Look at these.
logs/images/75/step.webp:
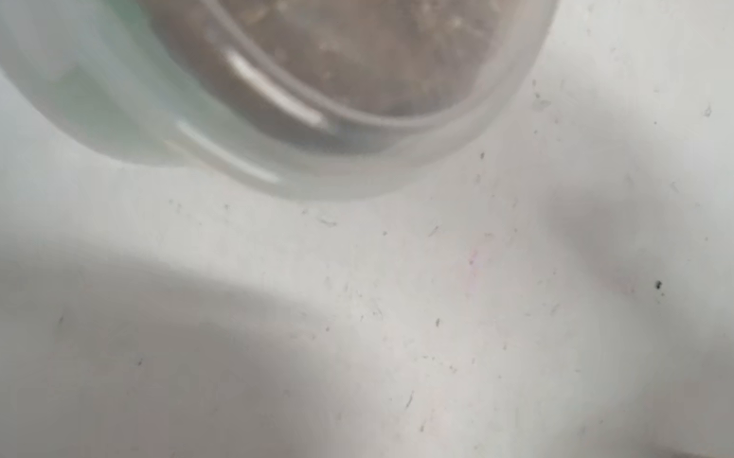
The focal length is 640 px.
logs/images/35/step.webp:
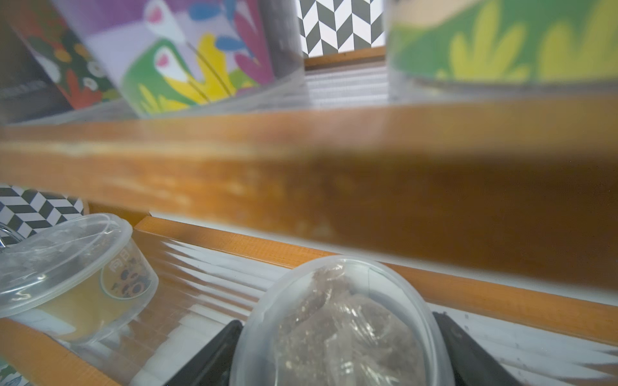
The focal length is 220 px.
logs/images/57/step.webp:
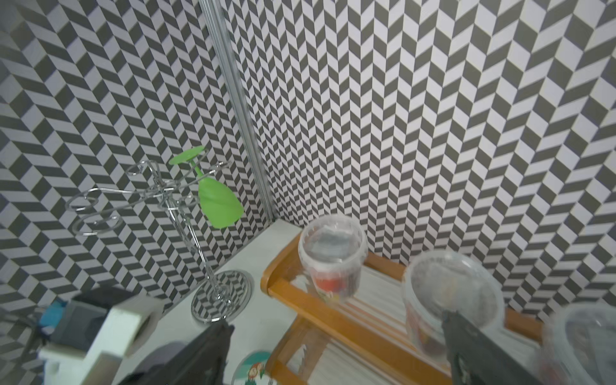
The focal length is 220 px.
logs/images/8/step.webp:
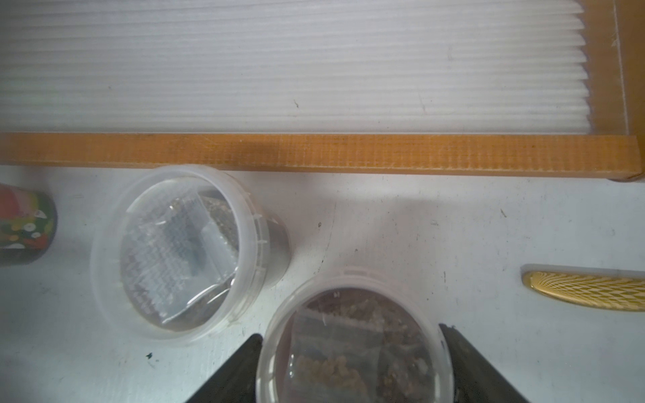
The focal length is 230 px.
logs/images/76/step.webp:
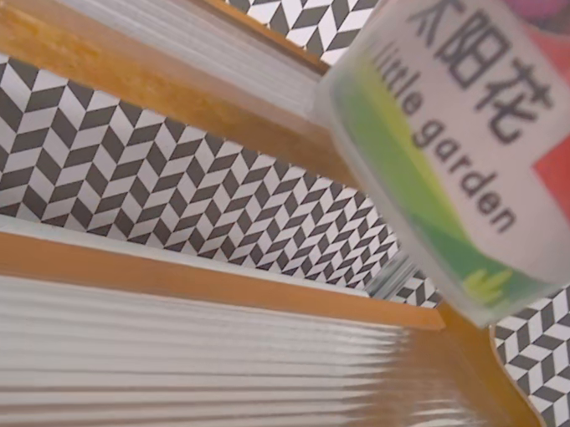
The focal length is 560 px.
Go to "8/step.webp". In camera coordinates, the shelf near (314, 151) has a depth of 14.1 centimeters.
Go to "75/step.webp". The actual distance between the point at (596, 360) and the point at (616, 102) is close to 8.3 centimeters.
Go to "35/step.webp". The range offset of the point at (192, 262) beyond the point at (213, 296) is 3.1 centimeters.
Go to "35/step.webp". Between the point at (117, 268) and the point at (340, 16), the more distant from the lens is the point at (340, 16).
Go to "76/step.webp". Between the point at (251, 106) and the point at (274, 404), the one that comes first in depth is the point at (251, 106).
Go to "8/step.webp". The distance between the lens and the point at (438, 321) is 13.4 centimeters.
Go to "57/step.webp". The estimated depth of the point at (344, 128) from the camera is 47.2 centimeters.
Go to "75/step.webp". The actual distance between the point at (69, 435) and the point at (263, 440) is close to 4.5 centimeters.
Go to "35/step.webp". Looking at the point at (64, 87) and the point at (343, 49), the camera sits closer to the point at (64, 87).
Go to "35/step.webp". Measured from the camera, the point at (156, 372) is 13.8 centimeters away.
